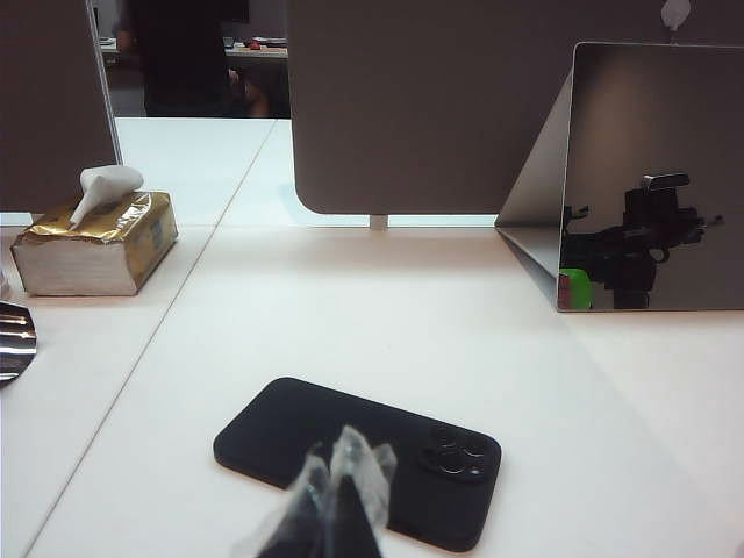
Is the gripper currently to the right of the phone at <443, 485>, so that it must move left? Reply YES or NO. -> NO.
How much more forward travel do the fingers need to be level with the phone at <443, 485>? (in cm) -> 13.5
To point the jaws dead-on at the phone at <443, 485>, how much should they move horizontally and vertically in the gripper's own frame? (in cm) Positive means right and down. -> 4.2, 15.9
